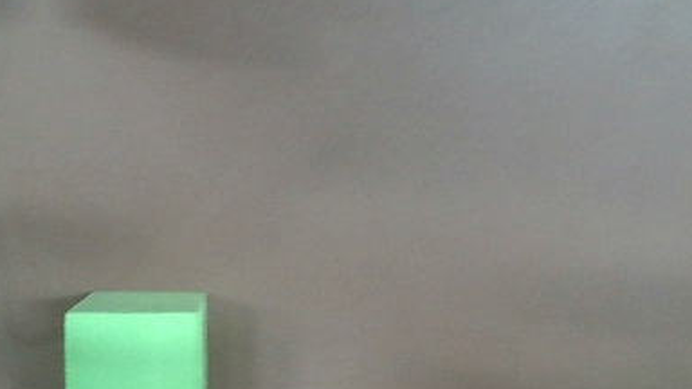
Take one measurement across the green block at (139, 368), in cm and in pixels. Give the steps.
Actual size ≈ 6.2 cm
Edge pixels: (63, 368), (206, 368)
Apparent size = 206 − 63 = 143 px
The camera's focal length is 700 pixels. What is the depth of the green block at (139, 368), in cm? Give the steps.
Distance = focal length × actual size / apparent size = 700 × 6.2 / 143 = 30.3 cm
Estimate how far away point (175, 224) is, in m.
0.36
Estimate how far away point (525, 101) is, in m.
0.37
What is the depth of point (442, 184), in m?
0.37
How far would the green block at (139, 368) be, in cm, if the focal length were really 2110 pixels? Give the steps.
Distance = focal length × actual size / apparent size = 2110 × 6.2 / 143 = 91.5 cm
